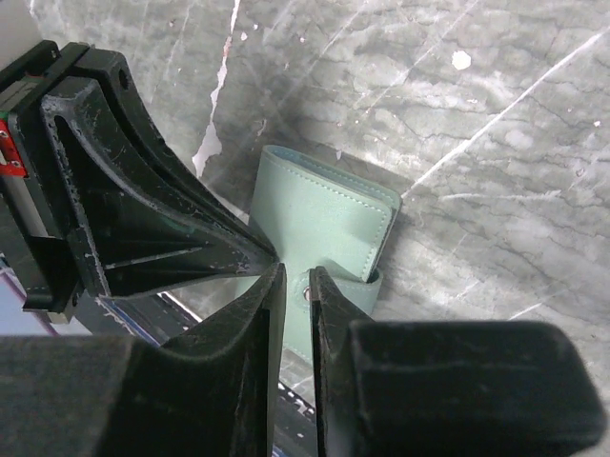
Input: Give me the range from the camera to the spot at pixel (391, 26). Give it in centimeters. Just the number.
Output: 16.1
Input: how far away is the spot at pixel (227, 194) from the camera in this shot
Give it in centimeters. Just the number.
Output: 23.5
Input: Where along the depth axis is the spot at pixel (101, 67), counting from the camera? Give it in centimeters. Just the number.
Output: 13.2
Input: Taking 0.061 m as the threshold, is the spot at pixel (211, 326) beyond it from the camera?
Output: yes
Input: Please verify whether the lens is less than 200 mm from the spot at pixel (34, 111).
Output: yes
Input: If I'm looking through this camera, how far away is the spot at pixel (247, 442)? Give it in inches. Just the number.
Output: 2.9
